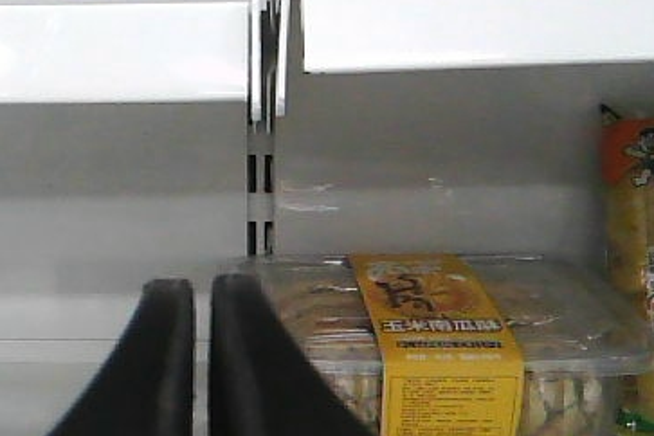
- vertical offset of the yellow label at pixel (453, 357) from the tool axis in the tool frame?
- Down: 21.0 cm.
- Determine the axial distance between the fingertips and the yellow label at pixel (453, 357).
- 28.6 cm.
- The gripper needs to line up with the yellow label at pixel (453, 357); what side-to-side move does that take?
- Right: 13.5 cm.
